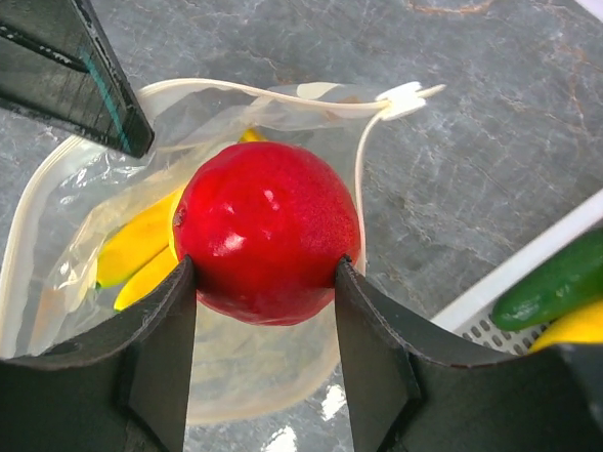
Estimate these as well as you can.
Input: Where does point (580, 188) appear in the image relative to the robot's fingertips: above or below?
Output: above
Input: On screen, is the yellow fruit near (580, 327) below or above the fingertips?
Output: below
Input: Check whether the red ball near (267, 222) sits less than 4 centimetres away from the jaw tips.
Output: yes
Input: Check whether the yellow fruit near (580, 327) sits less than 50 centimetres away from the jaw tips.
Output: yes
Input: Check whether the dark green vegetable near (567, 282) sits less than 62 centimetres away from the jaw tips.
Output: yes
